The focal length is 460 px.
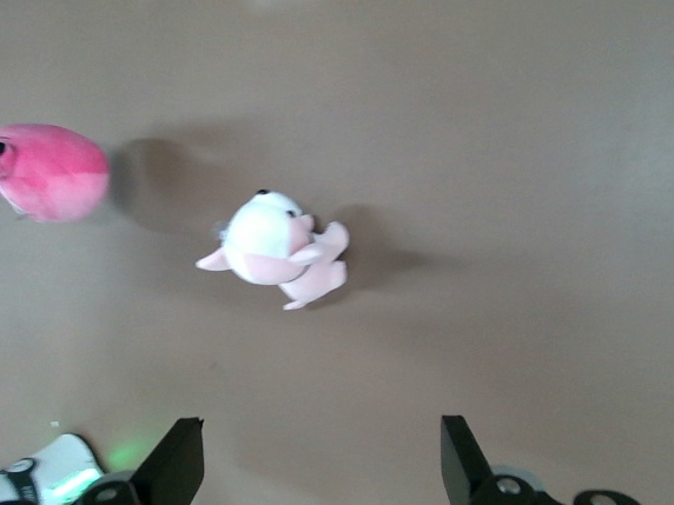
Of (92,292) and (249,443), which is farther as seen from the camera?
(92,292)

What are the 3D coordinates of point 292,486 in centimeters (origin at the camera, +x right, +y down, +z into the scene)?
(-7.3, 38.9, 74.6)

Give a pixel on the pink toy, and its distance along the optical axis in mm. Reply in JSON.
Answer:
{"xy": [43, 172], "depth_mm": 691}

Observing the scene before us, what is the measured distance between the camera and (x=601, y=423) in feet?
1.700

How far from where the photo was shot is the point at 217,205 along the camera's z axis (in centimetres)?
75.9

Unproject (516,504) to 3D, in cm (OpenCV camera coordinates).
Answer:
(4.0, 5.6, 9.8)

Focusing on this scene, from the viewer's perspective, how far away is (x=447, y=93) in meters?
0.566

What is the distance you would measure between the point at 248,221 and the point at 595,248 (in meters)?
0.396

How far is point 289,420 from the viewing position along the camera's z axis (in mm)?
735

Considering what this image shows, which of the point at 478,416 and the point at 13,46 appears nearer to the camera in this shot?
the point at 478,416

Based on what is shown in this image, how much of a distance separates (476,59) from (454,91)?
0.043 m

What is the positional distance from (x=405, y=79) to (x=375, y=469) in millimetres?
553

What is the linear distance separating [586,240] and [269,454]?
591 mm

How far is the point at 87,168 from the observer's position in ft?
2.428

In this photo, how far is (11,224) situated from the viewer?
1053 millimetres

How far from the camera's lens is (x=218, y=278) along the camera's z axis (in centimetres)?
77.4

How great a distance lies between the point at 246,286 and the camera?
74.6 centimetres

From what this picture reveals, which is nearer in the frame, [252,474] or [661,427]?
[661,427]
